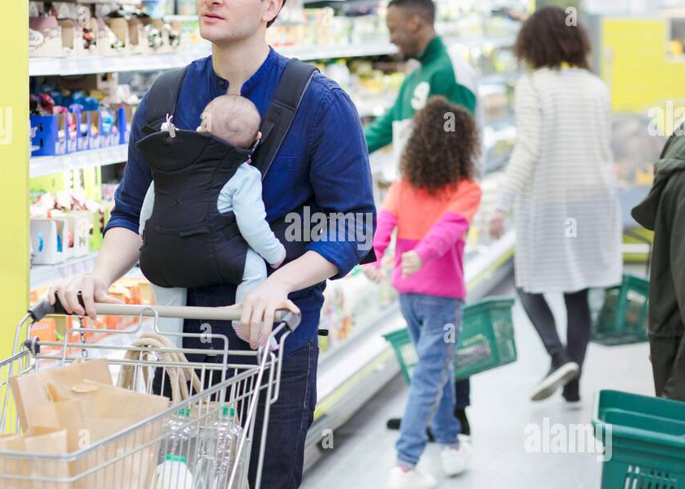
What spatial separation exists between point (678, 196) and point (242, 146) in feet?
2.87

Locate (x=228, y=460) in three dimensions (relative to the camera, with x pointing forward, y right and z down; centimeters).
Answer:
(227, -21, 39)

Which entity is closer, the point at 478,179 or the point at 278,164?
the point at 278,164

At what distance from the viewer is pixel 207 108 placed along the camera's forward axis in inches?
102

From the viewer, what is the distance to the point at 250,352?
2.30m

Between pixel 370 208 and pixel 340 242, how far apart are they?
0.41 feet

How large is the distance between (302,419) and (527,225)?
3.74 m

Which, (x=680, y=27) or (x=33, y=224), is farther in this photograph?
(x=680, y=27)

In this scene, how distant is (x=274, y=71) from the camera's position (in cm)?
269

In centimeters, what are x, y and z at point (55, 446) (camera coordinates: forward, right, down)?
(195, -45, 32)

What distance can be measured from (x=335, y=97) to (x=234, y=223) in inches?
13.8

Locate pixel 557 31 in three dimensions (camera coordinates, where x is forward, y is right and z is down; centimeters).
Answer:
(611, 104, -103)

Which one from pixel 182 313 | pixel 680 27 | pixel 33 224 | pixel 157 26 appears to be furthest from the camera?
pixel 680 27

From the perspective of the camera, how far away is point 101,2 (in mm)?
4546

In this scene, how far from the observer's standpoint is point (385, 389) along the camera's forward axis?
6764 mm

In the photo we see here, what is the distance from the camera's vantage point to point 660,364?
260 centimetres

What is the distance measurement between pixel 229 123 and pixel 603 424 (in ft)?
3.33

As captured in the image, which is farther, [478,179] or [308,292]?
[478,179]

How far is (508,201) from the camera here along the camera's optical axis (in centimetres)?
582

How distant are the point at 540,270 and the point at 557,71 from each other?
976 mm

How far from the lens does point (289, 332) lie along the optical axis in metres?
2.37

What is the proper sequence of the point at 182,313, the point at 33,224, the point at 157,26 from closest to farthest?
1. the point at 182,313
2. the point at 33,224
3. the point at 157,26

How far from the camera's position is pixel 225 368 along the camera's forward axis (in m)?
2.29
